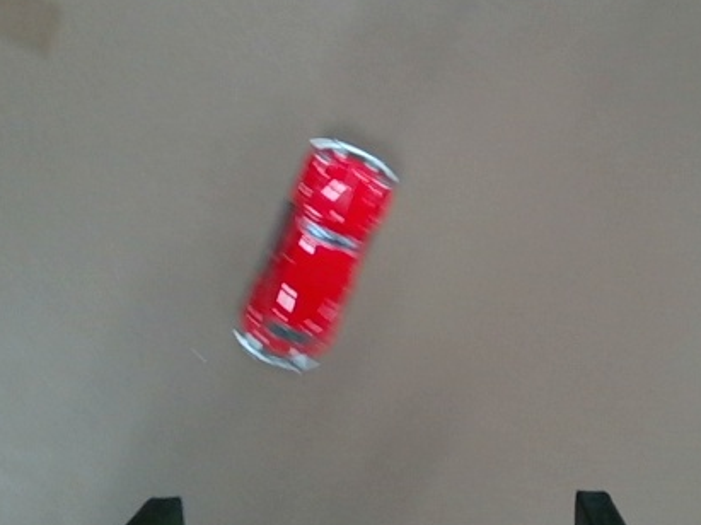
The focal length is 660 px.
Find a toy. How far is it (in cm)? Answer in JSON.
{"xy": [314, 256], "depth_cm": 32.2}
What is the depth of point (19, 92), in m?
0.292
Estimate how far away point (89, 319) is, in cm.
32.2
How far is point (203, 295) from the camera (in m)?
0.333
